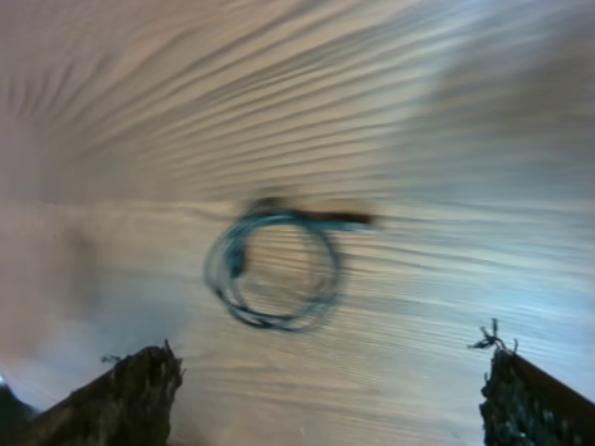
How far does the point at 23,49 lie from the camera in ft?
1.18

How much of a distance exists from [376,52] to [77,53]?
24.4 centimetres

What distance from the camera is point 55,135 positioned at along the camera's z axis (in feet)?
1.28

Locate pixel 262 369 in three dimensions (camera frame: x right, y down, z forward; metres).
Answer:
(-0.032, 0.138, 0.387)

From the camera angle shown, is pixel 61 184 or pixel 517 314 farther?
pixel 61 184

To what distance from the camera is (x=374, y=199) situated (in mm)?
245

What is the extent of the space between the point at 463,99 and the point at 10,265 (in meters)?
0.62

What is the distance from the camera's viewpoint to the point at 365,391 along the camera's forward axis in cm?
32.7

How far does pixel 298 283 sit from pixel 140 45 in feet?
0.66

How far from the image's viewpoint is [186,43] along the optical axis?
0.878 feet

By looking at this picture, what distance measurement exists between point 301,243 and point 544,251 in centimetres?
15.5

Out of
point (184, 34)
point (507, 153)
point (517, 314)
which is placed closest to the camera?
point (507, 153)

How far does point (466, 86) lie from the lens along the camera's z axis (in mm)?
191

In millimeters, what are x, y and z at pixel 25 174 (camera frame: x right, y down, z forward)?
(-281, -51, 449)

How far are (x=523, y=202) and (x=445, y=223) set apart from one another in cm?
4.3

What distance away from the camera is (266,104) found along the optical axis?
0.26 m

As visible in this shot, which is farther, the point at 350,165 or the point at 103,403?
the point at 350,165

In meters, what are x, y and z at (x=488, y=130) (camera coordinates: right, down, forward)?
(0.095, -0.046, 0.194)

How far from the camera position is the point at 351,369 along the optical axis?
32.4 centimetres

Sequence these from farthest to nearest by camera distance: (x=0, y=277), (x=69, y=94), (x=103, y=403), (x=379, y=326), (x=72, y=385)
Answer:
(x=72, y=385) → (x=0, y=277) → (x=69, y=94) → (x=379, y=326) → (x=103, y=403)

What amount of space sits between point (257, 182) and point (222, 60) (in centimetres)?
8.1

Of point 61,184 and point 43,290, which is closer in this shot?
point 61,184

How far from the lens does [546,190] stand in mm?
191
